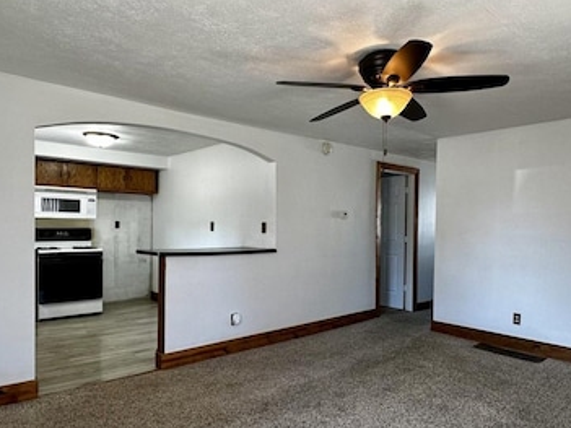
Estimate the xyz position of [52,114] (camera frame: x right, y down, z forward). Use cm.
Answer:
(-177, -75, 348)

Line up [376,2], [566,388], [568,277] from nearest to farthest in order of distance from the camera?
1. [376,2]
2. [566,388]
3. [568,277]

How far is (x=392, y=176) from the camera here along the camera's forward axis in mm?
6777

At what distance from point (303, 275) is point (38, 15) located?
3604mm

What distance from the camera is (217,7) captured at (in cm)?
220

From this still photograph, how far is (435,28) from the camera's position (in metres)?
2.33

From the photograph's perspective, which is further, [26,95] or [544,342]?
[544,342]

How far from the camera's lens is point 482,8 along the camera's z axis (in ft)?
6.98

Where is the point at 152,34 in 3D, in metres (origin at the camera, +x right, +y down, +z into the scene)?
(-0.74, -1.00, 2.54)

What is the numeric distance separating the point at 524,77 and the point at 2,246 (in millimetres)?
3926

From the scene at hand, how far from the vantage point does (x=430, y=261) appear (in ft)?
22.1

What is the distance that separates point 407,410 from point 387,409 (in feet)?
0.44

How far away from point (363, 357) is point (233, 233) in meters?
2.40

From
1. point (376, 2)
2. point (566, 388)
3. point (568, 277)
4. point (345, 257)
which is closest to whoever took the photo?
point (376, 2)

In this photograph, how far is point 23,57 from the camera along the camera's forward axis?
2947mm

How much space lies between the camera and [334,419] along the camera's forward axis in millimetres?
2837

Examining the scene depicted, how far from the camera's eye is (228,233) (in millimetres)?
5808

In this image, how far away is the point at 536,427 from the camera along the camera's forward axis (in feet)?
8.84

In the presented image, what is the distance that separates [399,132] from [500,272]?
191 centimetres

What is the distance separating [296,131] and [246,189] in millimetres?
1079

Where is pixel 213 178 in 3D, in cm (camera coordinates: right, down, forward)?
(-96, -48, 610)

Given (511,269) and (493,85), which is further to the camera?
(511,269)

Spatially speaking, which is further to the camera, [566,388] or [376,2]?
[566,388]
